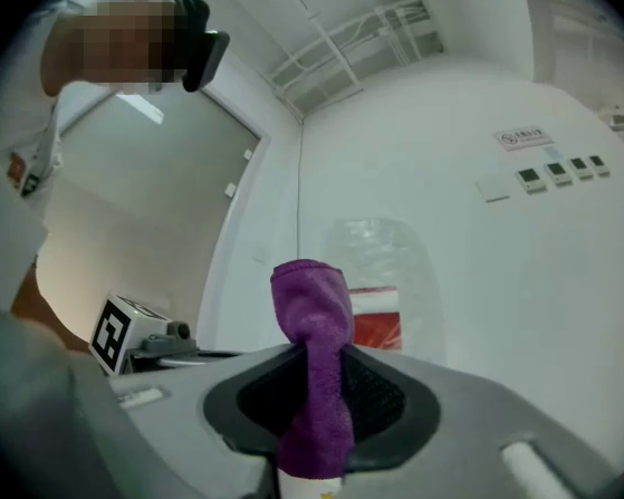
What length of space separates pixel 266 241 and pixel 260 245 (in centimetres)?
4.4

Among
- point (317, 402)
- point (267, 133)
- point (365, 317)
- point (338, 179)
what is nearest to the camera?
point (317, 402)

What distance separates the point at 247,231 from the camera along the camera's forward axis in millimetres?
860

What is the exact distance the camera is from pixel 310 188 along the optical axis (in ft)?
3.174

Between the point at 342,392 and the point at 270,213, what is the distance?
101.9 centimetres

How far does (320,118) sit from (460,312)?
1787 mm

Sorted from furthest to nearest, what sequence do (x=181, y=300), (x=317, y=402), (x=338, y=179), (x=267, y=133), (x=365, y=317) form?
(x=267, y=133), (x=338, y=179), (x=181, y=300), (x=365, y=317), (x=317, y=402)

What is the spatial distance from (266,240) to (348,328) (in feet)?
2.914

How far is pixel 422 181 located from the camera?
543 mm

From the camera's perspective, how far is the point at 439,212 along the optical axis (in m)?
0.464

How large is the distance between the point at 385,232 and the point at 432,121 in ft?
2.671

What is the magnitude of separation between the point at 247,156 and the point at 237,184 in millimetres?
254

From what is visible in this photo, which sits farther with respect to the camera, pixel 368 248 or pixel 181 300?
pixel 181 300

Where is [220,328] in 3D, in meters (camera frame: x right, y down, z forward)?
(-0.384, 0.322, 0.618)

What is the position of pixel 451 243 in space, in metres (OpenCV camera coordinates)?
(0.413, -0.021, 0.408)

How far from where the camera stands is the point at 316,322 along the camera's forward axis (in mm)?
100

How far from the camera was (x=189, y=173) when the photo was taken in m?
0.703

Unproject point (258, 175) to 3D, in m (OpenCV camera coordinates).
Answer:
(-0.343, -0.467, 1.015)

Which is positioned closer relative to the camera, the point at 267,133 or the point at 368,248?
the point at 368,248

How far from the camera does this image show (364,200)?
68.7 centimetres

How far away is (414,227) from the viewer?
1.655 ft

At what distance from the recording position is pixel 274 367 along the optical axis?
2.70 inches
